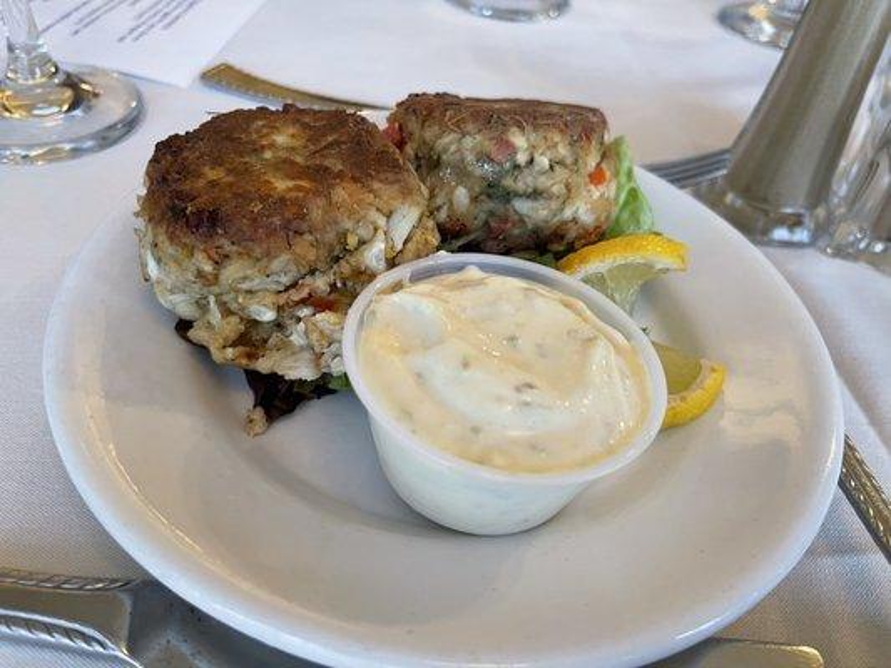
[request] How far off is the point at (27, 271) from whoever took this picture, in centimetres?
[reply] 34.5 cm
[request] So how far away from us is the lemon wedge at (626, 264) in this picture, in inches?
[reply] 13.1 in
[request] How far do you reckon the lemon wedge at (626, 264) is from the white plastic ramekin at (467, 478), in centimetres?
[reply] 9.4 cm
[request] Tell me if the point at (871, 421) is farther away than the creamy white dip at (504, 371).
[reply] Yes
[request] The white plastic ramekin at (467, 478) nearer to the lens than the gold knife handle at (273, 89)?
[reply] Yes
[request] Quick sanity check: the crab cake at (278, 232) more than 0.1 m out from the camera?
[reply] Yes
